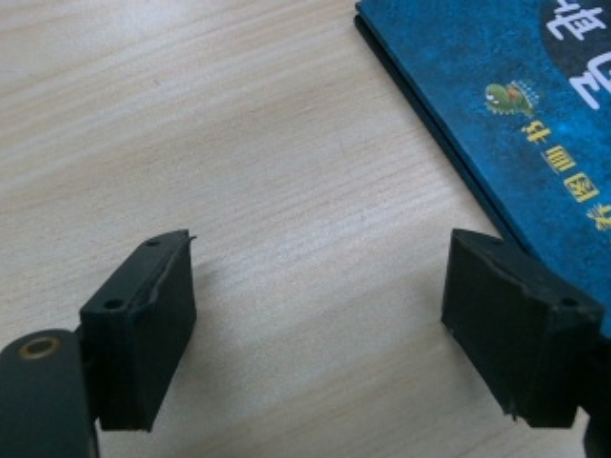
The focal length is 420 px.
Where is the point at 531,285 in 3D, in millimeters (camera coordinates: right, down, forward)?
(42, 10, 78)

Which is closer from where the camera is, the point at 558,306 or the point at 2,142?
the point at 558,306

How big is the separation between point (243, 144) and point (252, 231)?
3.6 cm

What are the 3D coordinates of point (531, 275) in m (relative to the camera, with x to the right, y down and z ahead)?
(0.043, 0.009, 0.081)

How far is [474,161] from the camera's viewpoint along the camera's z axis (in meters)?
0.15

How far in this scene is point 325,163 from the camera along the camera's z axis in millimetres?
159

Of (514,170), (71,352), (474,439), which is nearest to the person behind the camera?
(71,352)

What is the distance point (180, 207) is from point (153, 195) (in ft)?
0.04

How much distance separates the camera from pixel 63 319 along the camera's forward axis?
136mm

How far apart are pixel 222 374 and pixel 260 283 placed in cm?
3.2

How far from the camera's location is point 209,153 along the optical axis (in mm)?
158

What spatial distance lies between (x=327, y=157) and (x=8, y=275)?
122mm

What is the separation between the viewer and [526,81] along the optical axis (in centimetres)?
16.6

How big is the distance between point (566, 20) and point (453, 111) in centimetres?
7.2

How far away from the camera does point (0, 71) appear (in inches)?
6.51

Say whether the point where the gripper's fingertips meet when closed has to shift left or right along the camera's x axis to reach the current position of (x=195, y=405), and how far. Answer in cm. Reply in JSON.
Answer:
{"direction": "left", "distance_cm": 4.0}

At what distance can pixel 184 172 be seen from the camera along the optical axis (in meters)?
0.15

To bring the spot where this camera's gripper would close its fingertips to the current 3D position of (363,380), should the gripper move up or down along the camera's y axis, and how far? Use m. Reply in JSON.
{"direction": "down", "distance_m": 0.041}

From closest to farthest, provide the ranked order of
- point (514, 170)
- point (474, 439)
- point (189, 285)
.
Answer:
point (189, 285), point (474, 439), point (514, 170)

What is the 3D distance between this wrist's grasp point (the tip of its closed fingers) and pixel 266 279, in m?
0.04

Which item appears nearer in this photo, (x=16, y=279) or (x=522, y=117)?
(x=16, y=279)

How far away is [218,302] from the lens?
141mm

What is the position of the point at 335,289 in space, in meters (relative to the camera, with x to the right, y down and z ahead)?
(0.010, 0.021, 0.144)

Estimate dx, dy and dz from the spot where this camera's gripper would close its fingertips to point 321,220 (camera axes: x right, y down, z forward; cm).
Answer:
(0.1, -1.1, 3.8)

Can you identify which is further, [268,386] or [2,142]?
[2,142]

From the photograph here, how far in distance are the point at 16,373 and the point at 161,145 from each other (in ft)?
0.37

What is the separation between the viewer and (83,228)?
0.480ft
